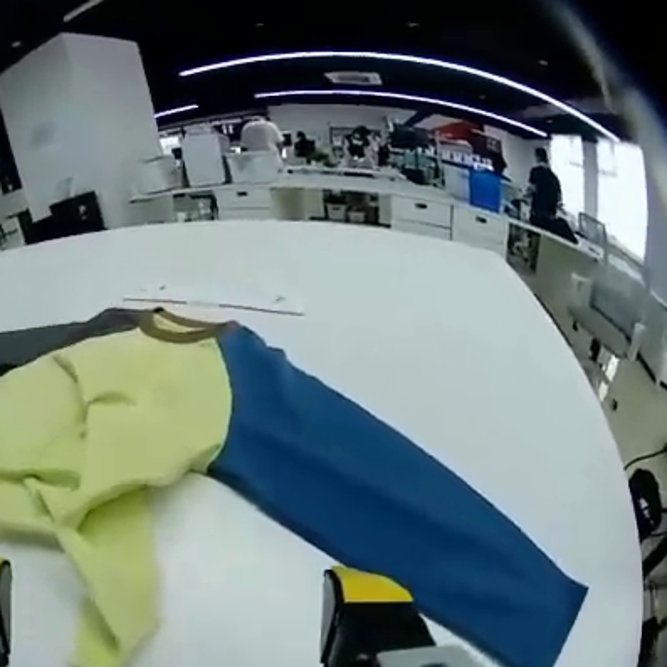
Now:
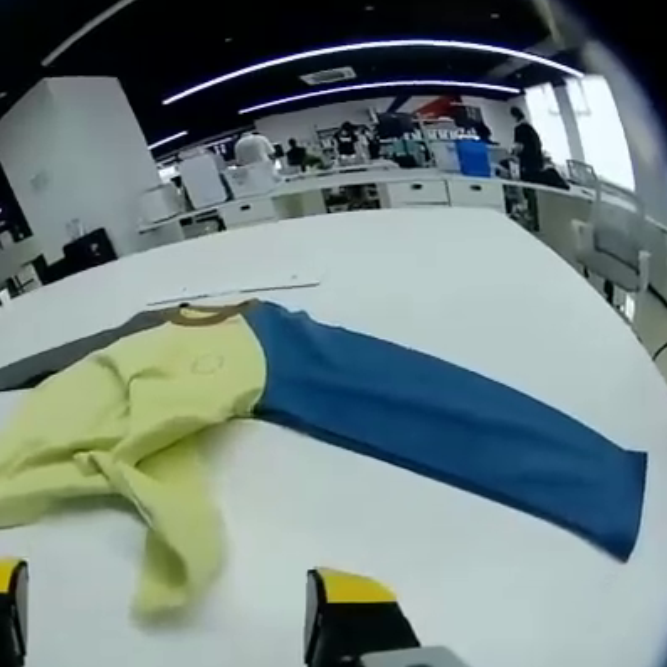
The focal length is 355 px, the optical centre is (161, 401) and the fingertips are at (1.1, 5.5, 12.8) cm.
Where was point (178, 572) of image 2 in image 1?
[112, 642]
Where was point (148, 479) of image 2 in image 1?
[89, 543]
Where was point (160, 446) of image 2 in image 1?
[108, 497]
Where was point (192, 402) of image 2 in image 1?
[149, 447]
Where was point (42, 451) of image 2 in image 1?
out of view
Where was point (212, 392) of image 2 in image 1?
[171, 437]
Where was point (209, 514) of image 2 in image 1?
[148, 584]
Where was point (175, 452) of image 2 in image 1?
[123, 506]
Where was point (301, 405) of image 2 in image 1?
[259, 470]
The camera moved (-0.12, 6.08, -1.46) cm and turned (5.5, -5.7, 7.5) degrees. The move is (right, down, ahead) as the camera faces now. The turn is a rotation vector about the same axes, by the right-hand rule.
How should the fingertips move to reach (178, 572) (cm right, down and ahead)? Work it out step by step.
Match in image 1: (112, 642)
Lens distortion: too large to triangulate
Depth ≈ 16.6 cm
Right of the camera ≈ 0.9 cm
Down from the camera ≈ 8.7 cm
From the fingertips = (right, down, depth) - fingertips = (0.9, 8.7, 16.6) - (1.1, 5.5, 12.8) = (-0.2, 3.2, 3.8) cm
Between the fingers? no
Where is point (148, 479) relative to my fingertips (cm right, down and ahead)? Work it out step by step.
Match in image 1: (89, 543)
Lens distortion: too large to triangulate
Depth ≈ 19.5 cm
Right of the camera = (x - centre x) · depth / focal length = (148 - 161) · 19.5 / 355 = -0.7 cm
Down from the camera = (y - centre y) · depth / focal length = (479 - 401) · 19.5 / 355 = 4.3 cm
From the fingertips = (right, down, depth) - fingertips = (-0.7, 4.3, 19.5) - (1.1, 5.5, 12.8) = (-1.8, -1.2, 6.7) cm
Between the fingers? no
